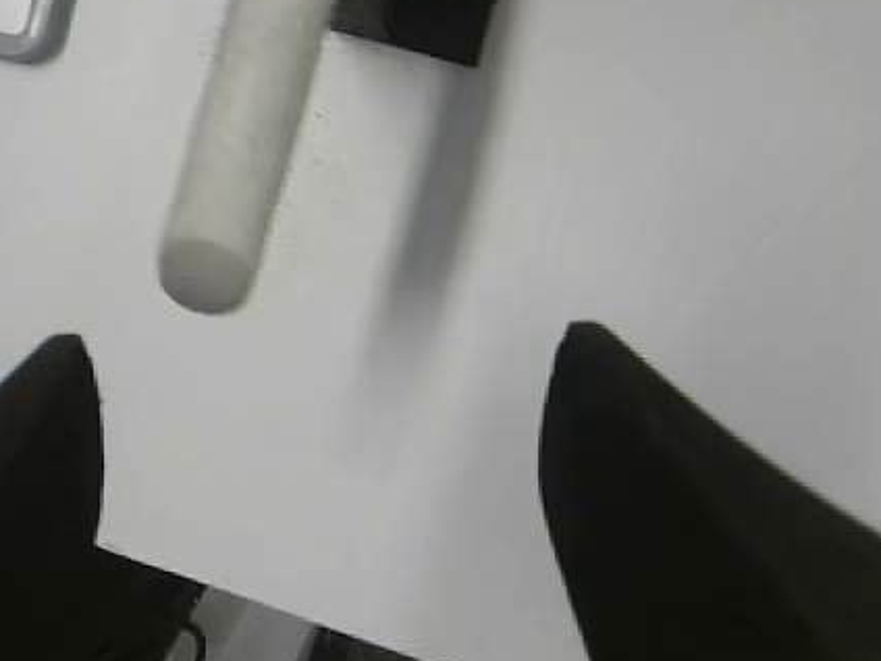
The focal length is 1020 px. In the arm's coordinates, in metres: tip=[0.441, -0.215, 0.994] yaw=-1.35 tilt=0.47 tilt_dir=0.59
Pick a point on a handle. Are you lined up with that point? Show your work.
Handle: pixel (254, 102)
Spot straight below the gripper: (428, 282)
Offset right in the picture ≈ -0.022 m
Offset up in the picture ≈ 0.043 m
Picture right, in the arm's axes = (cos(yaw), sin(yaw)) = (cos(-1.35), sin(-1.35)) = (0.219, -0.976)
Picture up, in the arm's axes = (-sin(yaw), cos(yaw)) = (0.976, 0.219)
Move = offset right · picture right + offset up · picture up = -0.022 · (0.219, -0.976) + 0.043 · (0.976, 0.219) = (0.037, 0.031) m
Goal = tip + move = (0.441, -0.215) + (0.037, 0.031) = (0.478, -0.184) m
Length of the move = √(0.037² + 0.031²) = 0.048 m
Lined up (within 0.02 m)? 0.048 ≥ 0.02, so no
